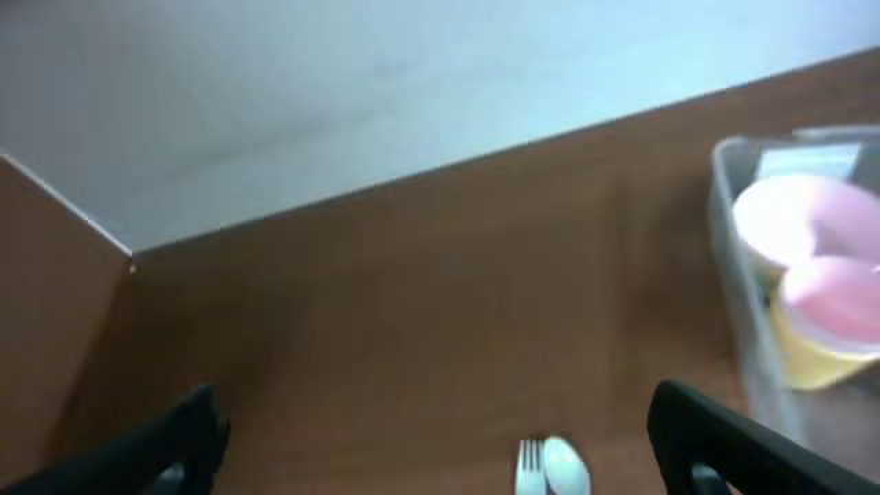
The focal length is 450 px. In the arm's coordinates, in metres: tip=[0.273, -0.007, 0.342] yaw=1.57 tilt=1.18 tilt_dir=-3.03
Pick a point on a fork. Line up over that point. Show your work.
Fork: at (530, 462)
Going straight down, the gripper lands: below the picture
Gap right in the picture ≈ -0.004 m
Gap up in the picture ≈ 0.078 m
Picture right, in the arm's axes = (cos(yaw), sin(yaw)) = (cos(1.57), sin(1.57)) = (0.001, 1.000)
Picture up, in the arm's axes = (-sin(yaw), cos(yaw)) = (-1.000, 0.001)
Move = gap right × picture right + gap up × picture up = -0.004 × (0.001, 1.000) + 0.078 × (-1.000, 0.001) = (-0.078, -0.004) m
New position = tip + move = (0.273, -0.007) + (-0.078, -0.004) = (0.195, -0.011) m
Length of the move = √((-0.078)² + (-0.004)²) = 0.078 m
Lined up before the move (within 0.02 m)? 0.078 ≥ 0.02, so no
